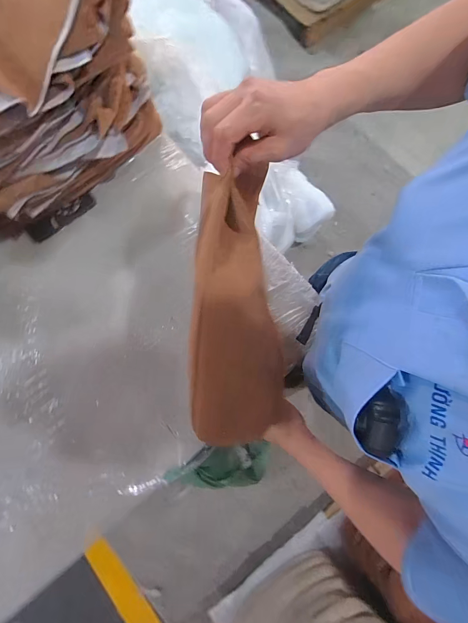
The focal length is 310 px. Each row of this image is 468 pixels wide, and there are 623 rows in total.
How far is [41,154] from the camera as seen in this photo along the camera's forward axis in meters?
0.568

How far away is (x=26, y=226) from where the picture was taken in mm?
704

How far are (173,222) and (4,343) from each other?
1.447 feet

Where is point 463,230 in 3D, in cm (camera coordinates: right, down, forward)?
(16.5, -5.8, 22.2)

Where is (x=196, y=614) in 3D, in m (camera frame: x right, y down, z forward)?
(-0.144, 1.168, 1.193)

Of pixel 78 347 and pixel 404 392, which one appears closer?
pixel 404 392

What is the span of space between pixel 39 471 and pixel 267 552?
1052 millimetres

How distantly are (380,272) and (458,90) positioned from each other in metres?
0.243

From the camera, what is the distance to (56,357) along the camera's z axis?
643mm

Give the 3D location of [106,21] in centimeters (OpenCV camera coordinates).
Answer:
(-20.9, -47.6, 50.8)

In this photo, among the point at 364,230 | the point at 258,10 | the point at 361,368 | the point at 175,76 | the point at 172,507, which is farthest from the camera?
the point at 258,10

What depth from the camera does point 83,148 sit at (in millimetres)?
589

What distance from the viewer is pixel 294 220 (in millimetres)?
1298

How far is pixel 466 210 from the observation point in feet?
0.731

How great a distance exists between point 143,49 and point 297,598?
1767 millimetres

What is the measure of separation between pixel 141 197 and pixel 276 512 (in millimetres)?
1351

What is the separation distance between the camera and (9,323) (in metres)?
0.644

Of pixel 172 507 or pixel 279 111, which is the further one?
pixel 172 507

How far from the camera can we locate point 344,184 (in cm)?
145.8

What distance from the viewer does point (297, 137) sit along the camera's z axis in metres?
0.328

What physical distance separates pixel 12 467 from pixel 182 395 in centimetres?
35.5

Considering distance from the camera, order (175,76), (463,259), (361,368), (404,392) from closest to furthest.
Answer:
(463,259) < (404,392) < (361,368) < (175,76)

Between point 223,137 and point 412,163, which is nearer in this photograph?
point 223,137
